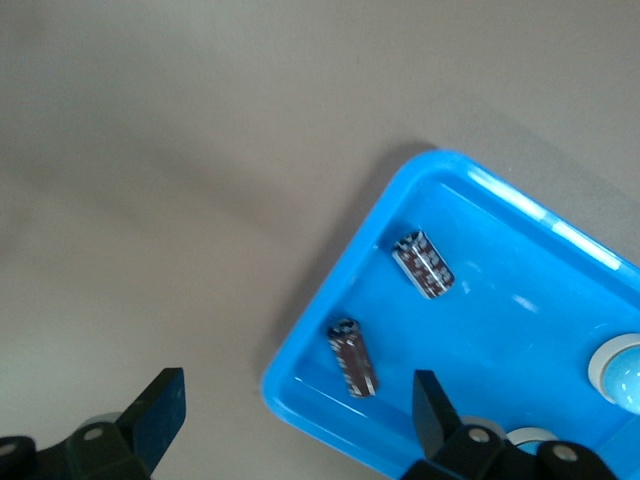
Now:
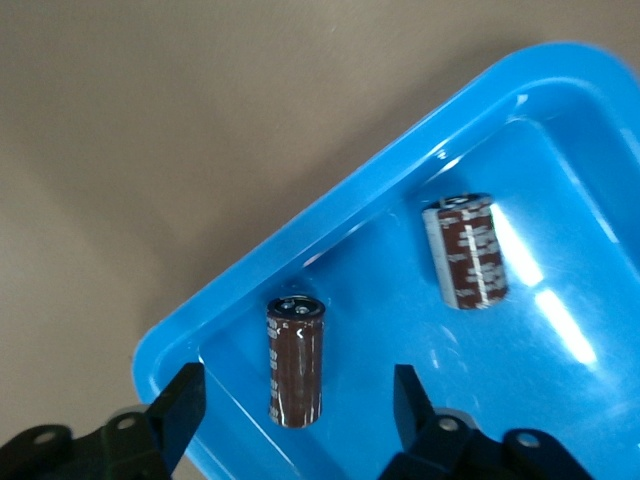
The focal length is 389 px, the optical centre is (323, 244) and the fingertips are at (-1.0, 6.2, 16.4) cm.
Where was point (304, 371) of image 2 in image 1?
[361, 363]
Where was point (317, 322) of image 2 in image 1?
[357, 333]
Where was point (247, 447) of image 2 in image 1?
[342, 418]
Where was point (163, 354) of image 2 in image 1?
[278, 382]
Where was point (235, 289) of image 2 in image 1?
[304, 331]
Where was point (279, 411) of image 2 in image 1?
[354, 390]
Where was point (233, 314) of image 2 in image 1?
[307, 346]
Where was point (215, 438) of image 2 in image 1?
[319, 417]
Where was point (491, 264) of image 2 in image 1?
[437, 269]
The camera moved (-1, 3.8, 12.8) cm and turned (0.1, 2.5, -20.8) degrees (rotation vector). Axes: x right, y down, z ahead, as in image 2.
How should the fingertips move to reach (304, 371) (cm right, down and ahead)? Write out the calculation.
Same point in image 1: (361, 363)
Lens distortion: small
Corrected for the turn = (361, 363) rotated by (-0.1, -2.5, 20.8) degrees = (300, 366)
Parallax in y = 366 − 371 = -5 px, too small to triangulate
Depth by eye ≈ 18.7 cm
Right of the camera = (x − centre x) × depth / focal length = (304 − 323) × 18.7 / 389 = -0.9 cm
Down from the camera = (y − centre y) × depth / focal length = (371 − 244) × 18.7 / 389 = 6.1 cm
From the fingertips = (right, down, depth) − fingertips = (-0.9, 6.1, 18.7) − (-1.0, 6.2, 16.4) = (0.1, -0.1, 2.3) cm
Would closing now pinch that exact spot? no
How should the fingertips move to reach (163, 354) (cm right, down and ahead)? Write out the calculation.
Same point in image 1: (278, 382)
Lens distortion: small
Corrected for the turn = (278, 382) rotated by (-0.1, -2.5, 20.8) degrees = (214, 356)
Parallax in x = 214 − 163 = 51 px
Pixels from centre = 214 − 323 = -109 px
Depth = (focal length × move right − pixels from centre × move ahead) / parallax = (389 × (-1) − (-109) × 12.8) / 51 = (-389 − (-1395.2)) / 51 = 1006.2 / 51 = 19.7 cm
Right of the camera = (x − centre x) × depth / focal length = (163 − 323) × 19.7 / 389 = -8.1 cm
Down from the camera = (y − centre y) × depth / focal length = (354 − 244) × 19.7 / 389 = 5.6 cm
From the fingertips = (right, down, depth) − fingertips = (-8.1, 5.6, 19.7) − (-1.0, 6.2, 16.4) = (-7.1, -0.6, 3.3) cm
Would closing now pinch that exact spot? no
